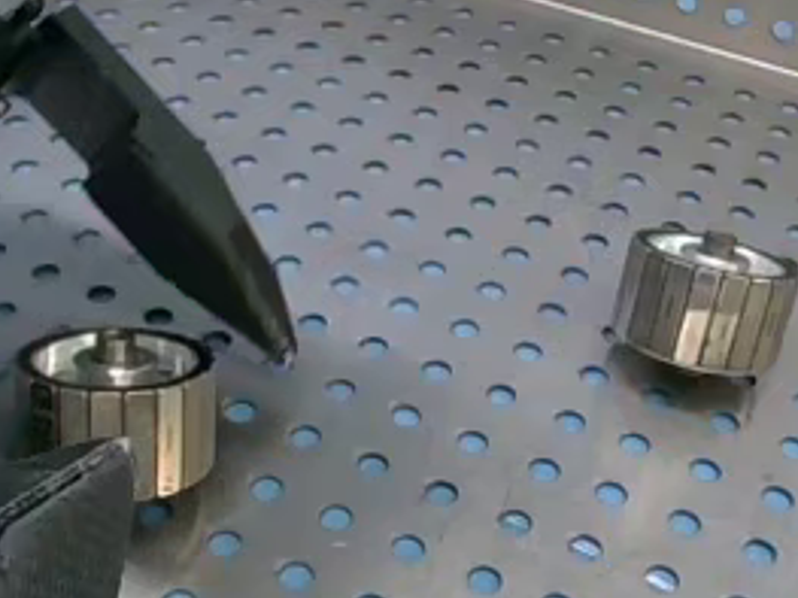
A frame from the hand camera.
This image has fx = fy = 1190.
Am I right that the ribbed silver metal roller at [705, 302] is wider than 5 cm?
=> Nope
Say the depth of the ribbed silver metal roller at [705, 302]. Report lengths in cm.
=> It's roughly 23.9 cm from the lens.
